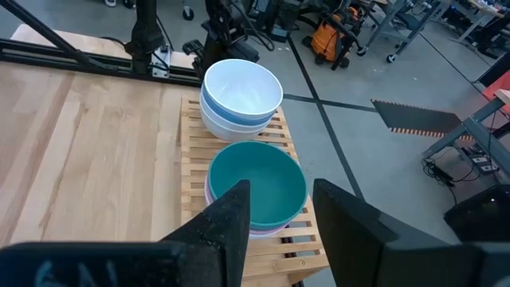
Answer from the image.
Operator: With 7 inches more along my pointing direction, would I still be short of the green bowl at <252, 160>?
A: Yes
B: No
Robot: A
Operator: am i left of the green bowl at <252, 160>
A: Yes
B: No
Robot: B
